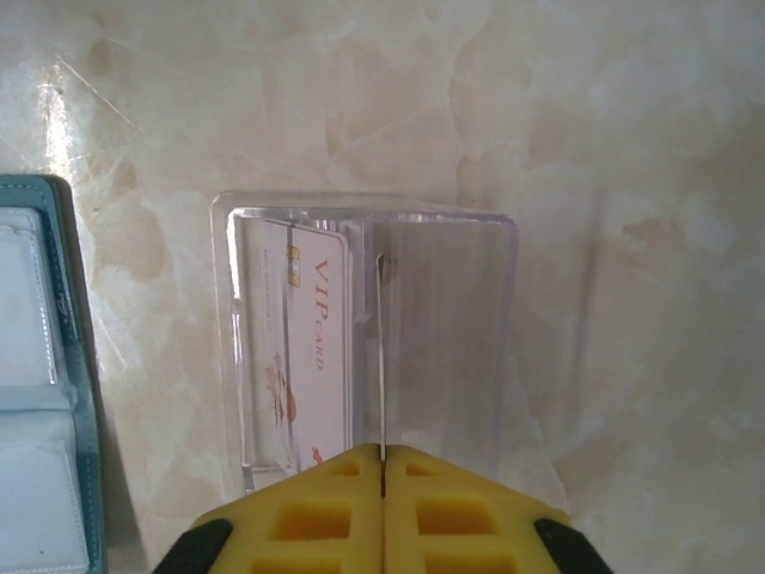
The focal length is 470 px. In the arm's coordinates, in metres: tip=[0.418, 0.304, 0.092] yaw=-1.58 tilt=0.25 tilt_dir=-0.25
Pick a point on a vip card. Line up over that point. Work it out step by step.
Vip card: at (305, 347)
Going straight down, the gripper lands at: (378, 415)
Gap right in the picture ~ -0.019 m
Gap up in the picture ~ 0.012 m
Picture right, in the arm's axes = (cos(yaw), sin(yaw)) = (cos(-1.58), sin(-1.58)) = (-0.009, -1.000)
Picture up, in the arm's axes = (-sin(yaw), cos(yaw)) = (1.000, -0.009)
Move = gap right * picture right + gap up * picture up = -0.019 * (-0.009, -1.000) + 0.012 * (1.000, -0.009) = (0.012, 0.019) m
Goal = tip + move = (0.418, 0.304) + (0.012, 0.019) = (0.430, 0.323) m
Length of the move = sqrt(0.012**2 + 0.019**2) = 0.022 m
Lined up already (within 0.02 m)? 0.022 >= 0.02, so no
